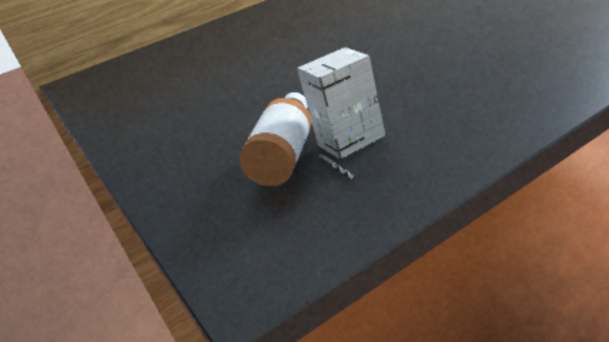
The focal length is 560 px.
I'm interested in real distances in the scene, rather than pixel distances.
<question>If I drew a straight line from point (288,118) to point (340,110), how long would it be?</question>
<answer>5.9 centimetres.</answer>
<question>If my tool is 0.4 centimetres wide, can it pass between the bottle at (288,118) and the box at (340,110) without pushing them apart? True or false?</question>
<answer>True.</answer>
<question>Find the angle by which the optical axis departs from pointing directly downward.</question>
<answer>60°.</answer>
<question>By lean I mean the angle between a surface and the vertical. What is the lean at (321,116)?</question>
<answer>1°.</answer>
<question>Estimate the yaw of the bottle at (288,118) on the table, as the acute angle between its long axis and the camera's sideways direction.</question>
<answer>77°.</answer>
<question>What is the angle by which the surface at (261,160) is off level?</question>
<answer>90°.</answer>
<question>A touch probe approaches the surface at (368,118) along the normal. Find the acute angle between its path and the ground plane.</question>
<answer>0°.</answer>
